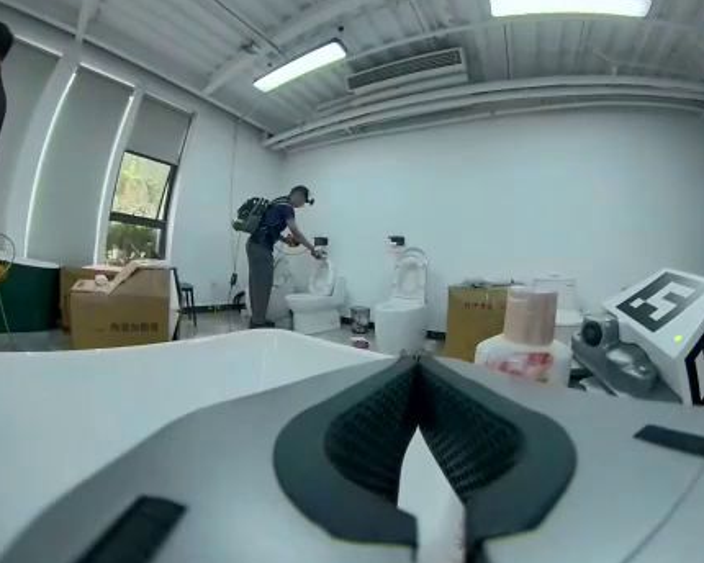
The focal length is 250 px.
The depth at the spot at pixel x=300, y=139 is 342 cm.
The camera is separated from the spot at pixel x=613, y=102 by 120 cm.
The distance from the camera to the spot at pixel x=377, y=31 is 166 cm.
Looking through the camera, the spot at pixel x=382, y=51 is about 192 cm away.
Along the camera's viewing axis, the spot at pixel x=202, y=316 is 324 cm out.
